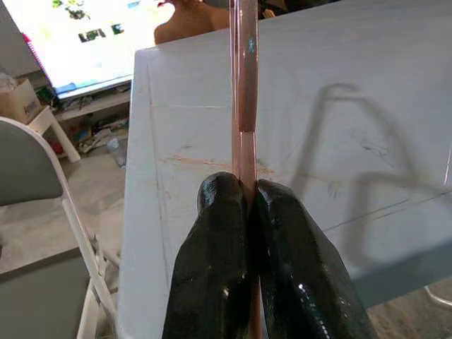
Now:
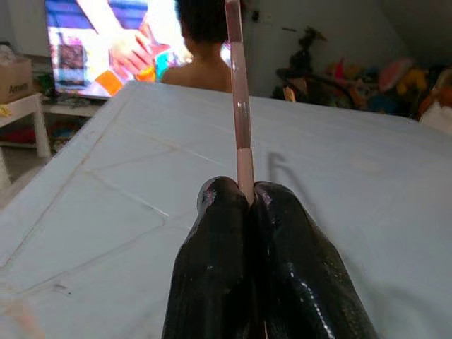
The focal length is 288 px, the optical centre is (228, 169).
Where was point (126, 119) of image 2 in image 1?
[148, 77]
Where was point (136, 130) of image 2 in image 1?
[160, 79]
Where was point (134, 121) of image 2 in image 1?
[154, 75]
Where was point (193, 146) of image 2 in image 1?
[207, 73]
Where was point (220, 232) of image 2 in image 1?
on the gripper
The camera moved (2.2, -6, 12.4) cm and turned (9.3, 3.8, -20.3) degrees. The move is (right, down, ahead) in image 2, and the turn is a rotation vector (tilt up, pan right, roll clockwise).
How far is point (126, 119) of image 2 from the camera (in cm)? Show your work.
Match in image 1: (148, 77)
Lens distortion: small
Corrected for the turn = (148, 77) rotated by (-9.3, -3.8, 20.3) degrees = (160, 100)
Shift in x = 160 - 126 = 34 px
Pixels from centre = 160 - 228 = -68 px
Depth = (focal length · move right - pixels from centre · move ahead) / shift = (288 · 2.2 - (-68) · 12.4) / 34 = (633.6 - (-843.2)) / 34 = 1476.8 / 34 = 43.4 cm
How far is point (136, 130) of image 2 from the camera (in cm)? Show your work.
Match in image 1: (160, 79)
Lens distortion: small
Corrected for the turn = (160, 79) rotated by (-9.3, -3.8, 20.3) degrees = (170, 106)
Shift in x = 170 - 136 = 34 px
Pixels from centre = 170 - 228 = -58 px
Depth = (focal length · move right - pixels from centre · move ahead) / shift = (288 · 2.2 - (-58) · 12.4) / 34 = (633.6 - (-719.2)) / 34 = 1352.8 / 34 = 39.8 cm
